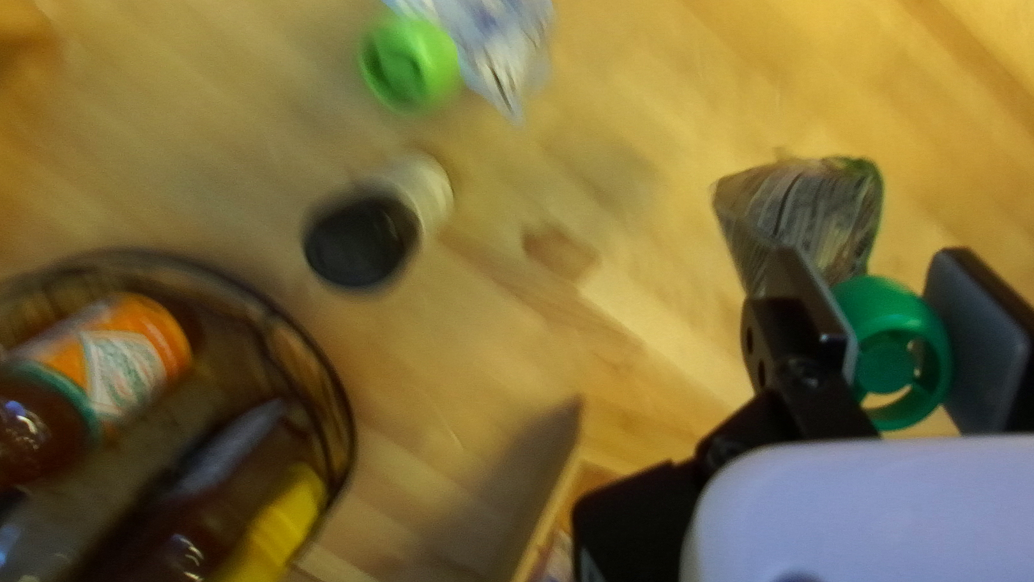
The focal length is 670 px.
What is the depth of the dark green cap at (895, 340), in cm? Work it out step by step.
Actual size ≈ 3.4 cm
Opposite edges: (881, 277), (914, 424)
Apparent size = √((914 − 881)² + (424 − 277)²) = 151 px
Distance from the camera = focal length × actual size / apparent size = 670 × 3.4 / 151 = 15.1 cm
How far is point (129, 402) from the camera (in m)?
0.34
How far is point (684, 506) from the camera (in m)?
0.10
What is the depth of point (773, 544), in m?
0.07
